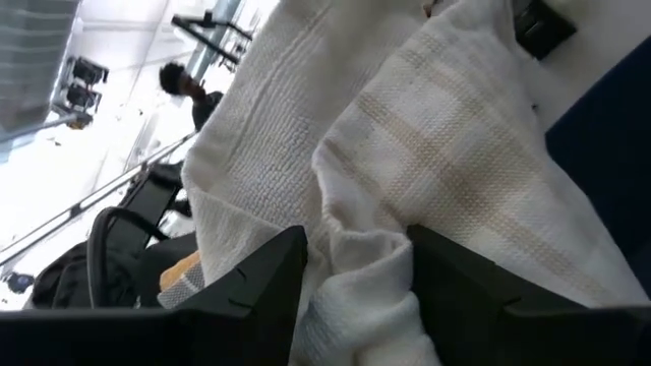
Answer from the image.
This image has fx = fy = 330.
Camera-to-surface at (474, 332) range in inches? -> 2.6 inches
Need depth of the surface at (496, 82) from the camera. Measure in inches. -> 4.3 inches
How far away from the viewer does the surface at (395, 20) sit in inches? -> 4.9 inches
